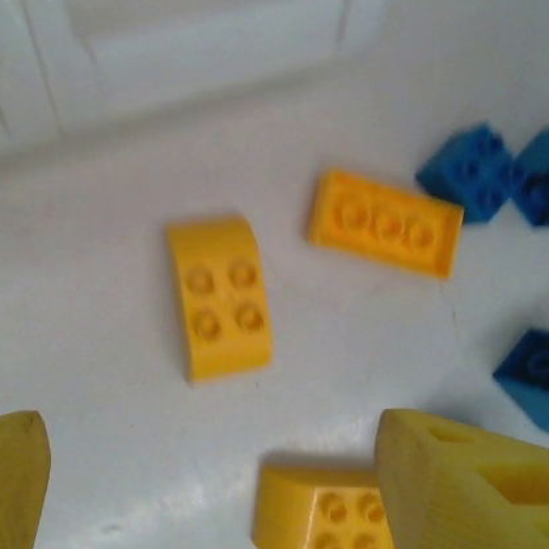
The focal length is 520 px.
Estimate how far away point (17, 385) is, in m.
0.19
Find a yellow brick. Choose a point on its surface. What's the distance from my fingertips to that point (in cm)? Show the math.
Where the fingertips would meet: pixel (211, 437), depth ≈ 9.4 cm
Yellow brick: pixel (219, 298), depth ≈ 18.9 cm
Forward = object depth − fingertip depth = 18.9 − 9.4 = 9.5 cm
Right of the fingertips ≈ 0.5 cm
Down from the fingertips ≈ -1.6 cm
Total distance = √(forward² + right² + down²) = √(9.5² + 0.5² + (-1.6)²) = 9.6 cm
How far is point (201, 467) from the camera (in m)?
0.21
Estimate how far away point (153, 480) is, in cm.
20.1
